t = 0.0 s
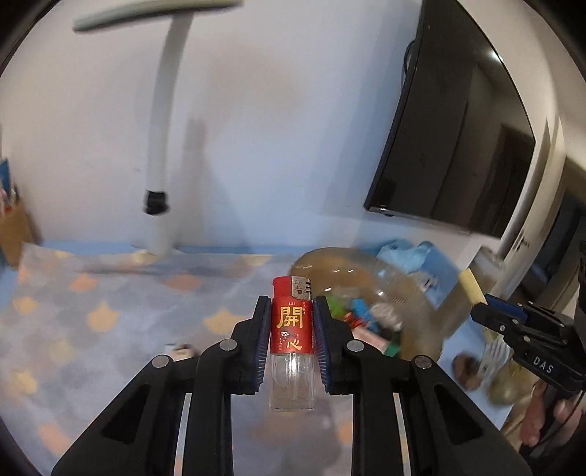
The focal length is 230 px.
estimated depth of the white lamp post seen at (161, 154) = 24 centimetres
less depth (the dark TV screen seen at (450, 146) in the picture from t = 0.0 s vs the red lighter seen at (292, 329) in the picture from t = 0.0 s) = the red lighter
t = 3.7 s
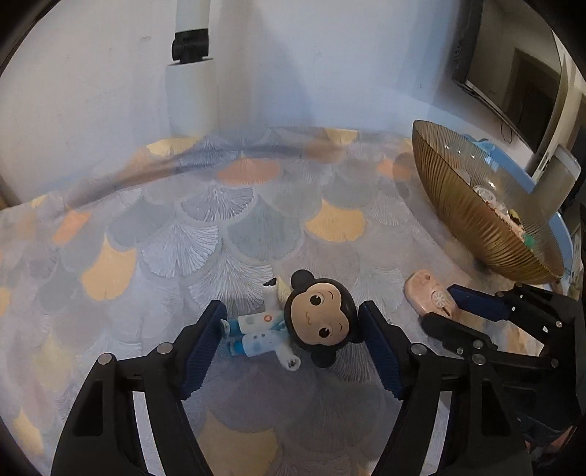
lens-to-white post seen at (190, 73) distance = 13 centimetres
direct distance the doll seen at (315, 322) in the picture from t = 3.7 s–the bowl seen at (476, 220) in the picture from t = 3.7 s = 14 centimetres
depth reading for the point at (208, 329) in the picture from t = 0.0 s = 28 centimetres
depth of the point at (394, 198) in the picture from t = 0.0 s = 38 centimetres
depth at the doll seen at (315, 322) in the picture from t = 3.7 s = 10 centimetres
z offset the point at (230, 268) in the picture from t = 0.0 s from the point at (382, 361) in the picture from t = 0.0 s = 30 centimetres
